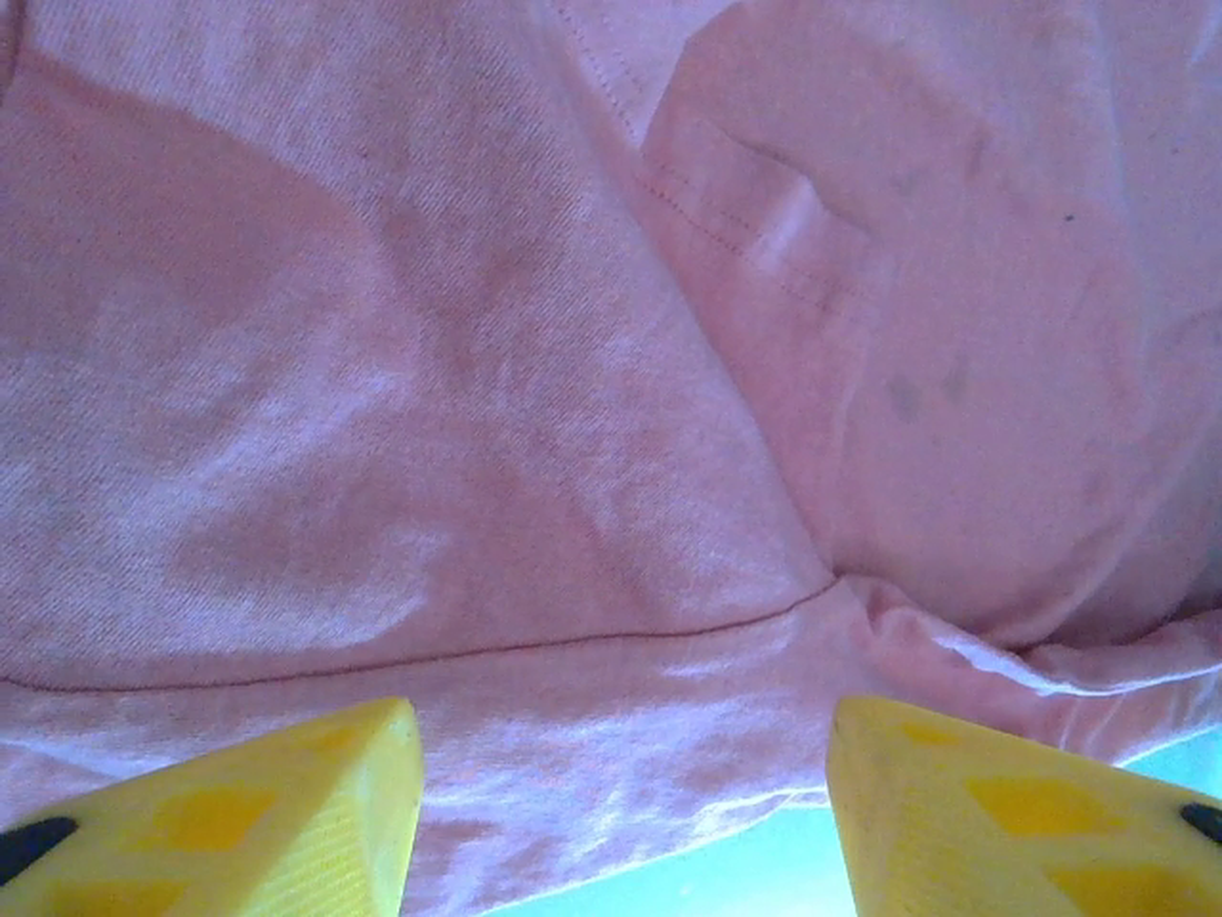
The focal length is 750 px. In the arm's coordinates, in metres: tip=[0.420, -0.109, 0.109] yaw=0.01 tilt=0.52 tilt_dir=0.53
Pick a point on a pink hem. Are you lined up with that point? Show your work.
Pink hem: at (631, 726)
Going straight down, the gripper lands at: (449, 544)
Error right in the picture ≈ 0.041 m
Error up in the picture ≈ -0.052 m
Picture right, in the arm's axes = (cos(yaw), sin(yaw)) = (cos(0.01), sin(0.01)) = (1.000, 0.010)
Picture up, in the arm's axes = (-sin(yaw), cos(yaw)) = (-0.010, 1.000)
Move = error right × picture right + error up × picture up = 0.041 × (1.000, 0.010) + (-0.052) × (-0.010, 1.000) = (0.042, -0.052) m
New position = tip + move = (0.420, -0.109) + (0.042, -0.052) = (0.462, -0.161) m
Length of the move = √(0.042² + (-0.052)²) = 0.067 m
Lined up (within 0.02 m)? 0.067 ≥ 0.02, so no
